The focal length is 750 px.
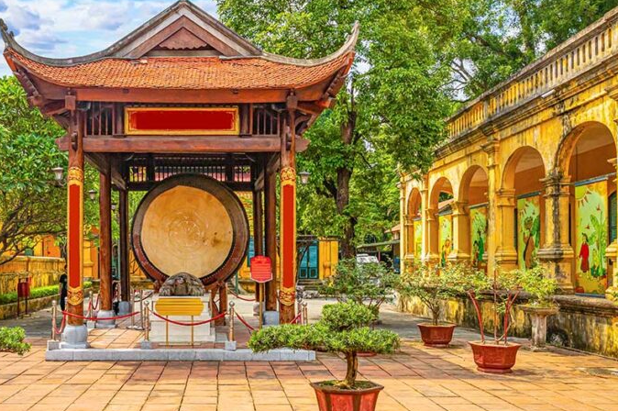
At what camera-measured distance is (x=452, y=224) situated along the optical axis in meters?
24.1

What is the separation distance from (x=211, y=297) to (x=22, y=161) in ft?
23.4

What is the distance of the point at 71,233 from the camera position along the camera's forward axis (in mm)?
13667

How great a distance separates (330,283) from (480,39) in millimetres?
14589

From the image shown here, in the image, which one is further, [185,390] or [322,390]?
[185,390]

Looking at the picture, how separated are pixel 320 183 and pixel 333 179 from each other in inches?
15.2

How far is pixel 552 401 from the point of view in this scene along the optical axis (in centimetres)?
1010

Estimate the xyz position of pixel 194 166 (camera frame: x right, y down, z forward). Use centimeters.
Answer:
(-284, -97, 1838)

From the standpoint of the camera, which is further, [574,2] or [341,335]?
[574,2]

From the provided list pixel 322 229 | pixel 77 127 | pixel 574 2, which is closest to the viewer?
pixel 77 127

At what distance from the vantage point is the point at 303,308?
14.1 meters

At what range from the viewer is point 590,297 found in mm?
15343

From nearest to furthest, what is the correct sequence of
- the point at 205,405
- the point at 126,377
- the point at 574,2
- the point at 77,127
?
1. the point at 205,405
2. the point at 126,377
3. the point at 77,127
4. the point at 574,2

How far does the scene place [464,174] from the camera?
2301 cm

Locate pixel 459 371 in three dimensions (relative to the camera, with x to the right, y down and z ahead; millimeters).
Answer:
(2506, 2757, 12663)

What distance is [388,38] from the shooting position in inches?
745

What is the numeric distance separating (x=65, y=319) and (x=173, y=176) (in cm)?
360

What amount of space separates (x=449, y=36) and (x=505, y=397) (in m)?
14.7

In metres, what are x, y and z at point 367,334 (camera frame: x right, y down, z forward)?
(0.58, 1.28, 7.52)

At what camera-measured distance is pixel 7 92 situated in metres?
19.8

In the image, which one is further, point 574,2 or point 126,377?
point 574,2

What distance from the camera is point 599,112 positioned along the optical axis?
48.6ft

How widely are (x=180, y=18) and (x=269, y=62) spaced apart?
2.04m
